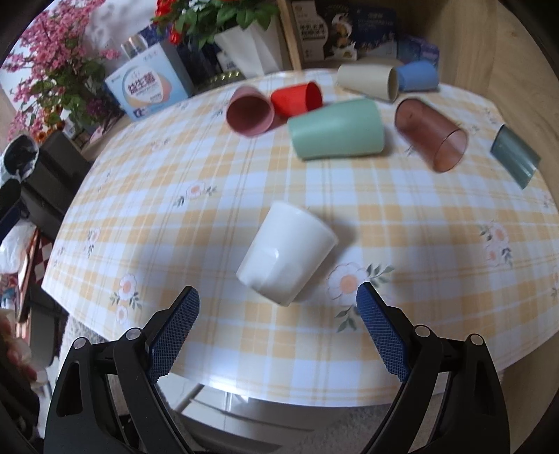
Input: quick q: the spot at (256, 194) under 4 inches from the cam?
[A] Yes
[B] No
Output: B
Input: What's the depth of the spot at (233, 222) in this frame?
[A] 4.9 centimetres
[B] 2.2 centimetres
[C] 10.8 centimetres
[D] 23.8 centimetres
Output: D
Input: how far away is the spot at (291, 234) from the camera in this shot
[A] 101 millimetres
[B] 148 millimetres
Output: B
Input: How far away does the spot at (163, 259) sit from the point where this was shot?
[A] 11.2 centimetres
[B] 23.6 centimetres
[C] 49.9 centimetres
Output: B
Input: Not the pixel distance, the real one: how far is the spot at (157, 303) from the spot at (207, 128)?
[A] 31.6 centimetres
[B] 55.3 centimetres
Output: A
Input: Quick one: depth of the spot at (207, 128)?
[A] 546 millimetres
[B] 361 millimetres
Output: B
